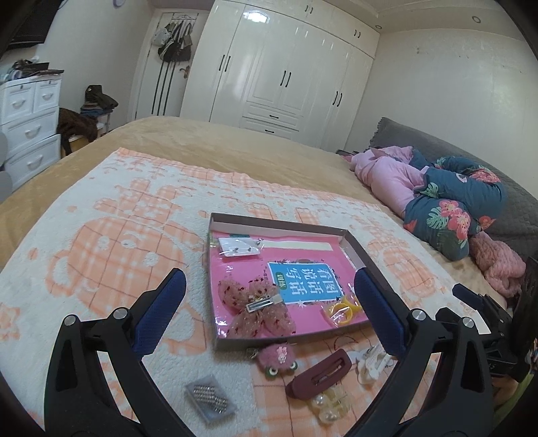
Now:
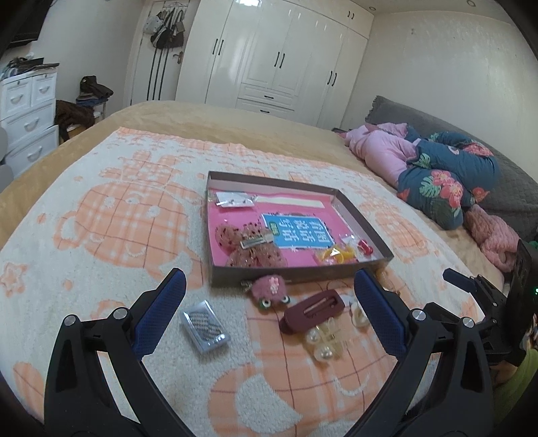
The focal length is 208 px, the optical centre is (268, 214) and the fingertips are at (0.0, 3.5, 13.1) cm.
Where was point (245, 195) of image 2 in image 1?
[250, 241]
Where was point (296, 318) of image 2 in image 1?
[303, 387]
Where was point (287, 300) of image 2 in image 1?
[294, 365]
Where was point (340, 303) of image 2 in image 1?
[347, 362]
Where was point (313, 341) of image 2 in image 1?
[318, 405]
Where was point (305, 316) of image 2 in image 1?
[312, 383]
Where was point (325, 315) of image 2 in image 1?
[333, 379]
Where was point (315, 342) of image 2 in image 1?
[321, 406]
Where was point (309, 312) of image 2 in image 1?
[316, 379]
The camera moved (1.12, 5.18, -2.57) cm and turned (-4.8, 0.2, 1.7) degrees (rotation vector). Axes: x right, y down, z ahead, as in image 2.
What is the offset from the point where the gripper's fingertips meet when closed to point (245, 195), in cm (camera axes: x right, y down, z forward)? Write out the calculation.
Match in image 1: (250, 241)
Lens distortion: small
Corrected for the turn = (250, 241) rotated by (4.8, -0.2, -1.7) degrees = (250, 224)
Shift in y = 224 - 195 = 29 px
Pixels from centre = 224 - 214 = 10 px
Depth = (focal length * move down - pixels from centre * move ahead) / shift = (208 * 5.18 - 10 * (-2.57)) / 29 = (1077.44 - (-25.7)) / 29 = 1103.14 / 29 = 38.0 cm
Right of the camera = (x - centre x) * depth / focal length = (245 - 268) * 38.0 / 208 = -4.2 cm
Down from the camera = (y - centre y) * depth / focal length = (195 - 214) * 38.0 / 208 = -3.5 cm
Offset = (right, down, depth) - fingertips = (-4.2, -3.5, 38.0) - (0.0, 3.5, 13.1) = (-4.2, -7.0, 24.9) cm
If I closed now, would that point be between the fingertips? no
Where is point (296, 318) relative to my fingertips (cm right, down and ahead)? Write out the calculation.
Match in image 1: (303, 387)
Lens distortion: too large to triangulate
Depth by eye ≈ 18.9 cm
Right of the camera ≈ 2.8 cm
Down from the camera ≈ 10.5 cm
Offset = (right, down, depth) - fingertips = (2.8, 10.5, 18.9) - (0.0, 3.5, 13.1) = (2.8, 7.0, 5.8) cm
If I closed now, would that point be between the fingertips? no
